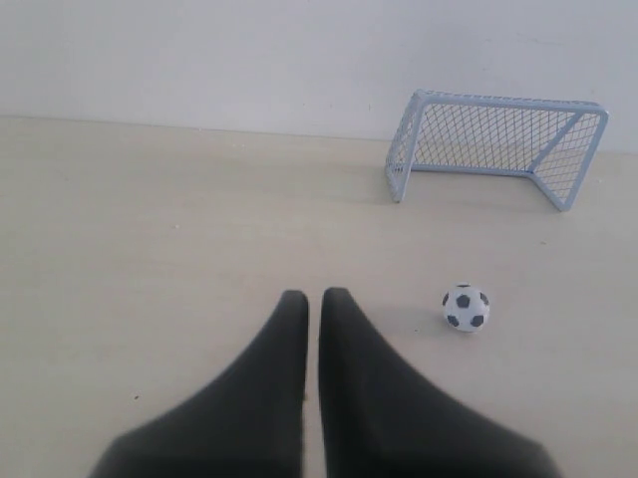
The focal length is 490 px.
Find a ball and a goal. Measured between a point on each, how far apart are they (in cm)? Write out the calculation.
Ball: at (466, 308), depth ≈ 36.9 cm
Goal: at (498, 148), depth ≈ 65.1 cm
Offset in the image plane ≈ 20.4 cm
Depth offset = 65.1 - 36.9 = 28.2 cm
Distance = √(offset in the image plane² + depth offset²) = √(20.4² + 28.2²) = 34.8 cm
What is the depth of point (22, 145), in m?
0.615
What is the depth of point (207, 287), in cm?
41.6
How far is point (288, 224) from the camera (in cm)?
50.3
